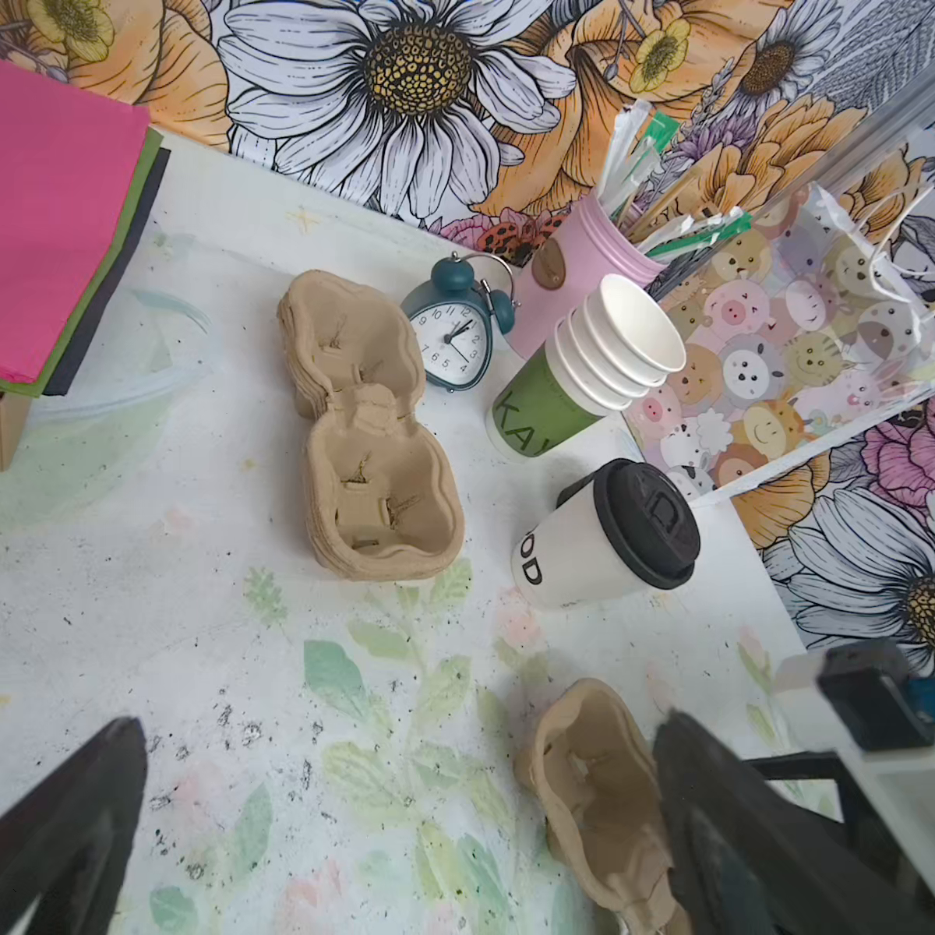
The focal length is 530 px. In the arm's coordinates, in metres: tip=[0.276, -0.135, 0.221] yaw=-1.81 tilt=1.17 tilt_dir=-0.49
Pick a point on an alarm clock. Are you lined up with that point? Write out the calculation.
Alarm clock: pixel (450, 306)
Going straight down, the gripper lands at: (164, 826)
Offset right in the image ≈ 0.129 m
Offset up in the image ≈ 0.335 m
Image right, in the arm's axes = (cos(yaw), sin(yaw)) = (cos(-1.81), sin(-1.81)) = (-0.237, -0.972)
Image up, in the arm's axes = (-sin(yaw), cos(yaw)) = (0.972, -0.237)
Move = offset right × image right + offset up × image up = 0.129 × (-0.237, -0.972) + 0.335 × (0.972, -0.237) = (0.295, -0.205) m
Goal = tip + move = (0.276, -0.135) + (0.295, -0.205) = (0.571, -0.340) m
Length of the move = √(0.295² + (-0.205)²) = 0.359 m
Lined up (within 0.02 m)? 0.359 ≥ 0.02, so no
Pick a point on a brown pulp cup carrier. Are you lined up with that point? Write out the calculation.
Brown pulp cup carrier: pixel (378, 475)
Going straight down, the gripper lands at: (164, 826)
Offset right in the image ≈ 0.090 m
Offset up in the image ≈ 0.193 m
Image right, in the arm's axes = (cos(yaw), sin(yaw)) = (cos(-1.81), sin(-1.81)) = (-0.237, -0.972)
Image up, in the arm's axes = (-sin(yaw), cos(yaw)) = (0.972, -0.237)
Move = offset right × image right + offset up × image up = 0.090 × (-0.237, -0.972) + 0.193 × (0.972, -0.237) = (0.166, -0.133) m
Goal = tip + move = (0.276, -0.135) + (0.166, -0.133) = (0.442, -0.268) m
Length of the move = √(0.166² + (-0.133)²) = 0.213 m
Lined up (within 0.02 m)? 0.213 ≥ 0.02, so no
